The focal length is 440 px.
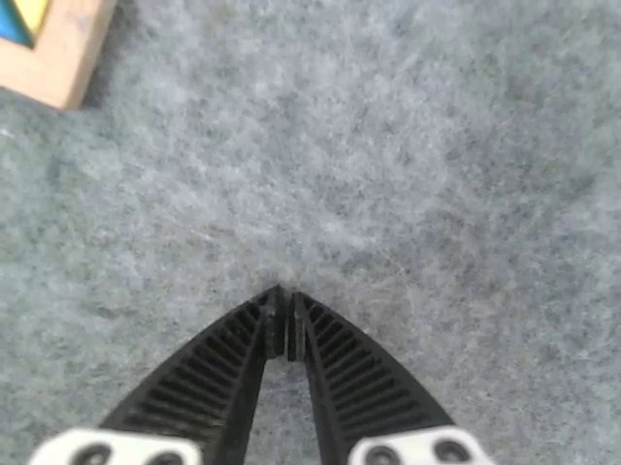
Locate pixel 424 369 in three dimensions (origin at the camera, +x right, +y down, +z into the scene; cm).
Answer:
(3.1, 4.1, 13.1)

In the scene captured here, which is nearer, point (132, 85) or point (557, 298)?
point (132, 85)

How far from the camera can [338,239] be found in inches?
4.73

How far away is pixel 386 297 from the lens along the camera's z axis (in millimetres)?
125

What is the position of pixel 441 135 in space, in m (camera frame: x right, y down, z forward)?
(0.033, -0.027, 0.120)

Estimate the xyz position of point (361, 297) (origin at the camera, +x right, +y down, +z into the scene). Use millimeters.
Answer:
(12, 18, 124)

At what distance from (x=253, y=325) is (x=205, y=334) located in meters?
0.012

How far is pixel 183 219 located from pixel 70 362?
0.160 ft

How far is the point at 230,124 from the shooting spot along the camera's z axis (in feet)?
0.364

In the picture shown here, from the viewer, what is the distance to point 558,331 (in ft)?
0.443

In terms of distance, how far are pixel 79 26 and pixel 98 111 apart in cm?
1.9

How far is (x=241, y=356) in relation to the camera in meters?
0.100

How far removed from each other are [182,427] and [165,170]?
6.1 cm

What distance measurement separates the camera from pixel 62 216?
109 millimetres

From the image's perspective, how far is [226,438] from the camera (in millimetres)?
80

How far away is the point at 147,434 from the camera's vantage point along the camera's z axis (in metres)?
0.074

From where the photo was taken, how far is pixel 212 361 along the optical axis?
0.096m

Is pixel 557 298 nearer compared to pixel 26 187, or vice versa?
pixel 26 187

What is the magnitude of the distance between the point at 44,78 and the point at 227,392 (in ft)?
0.256
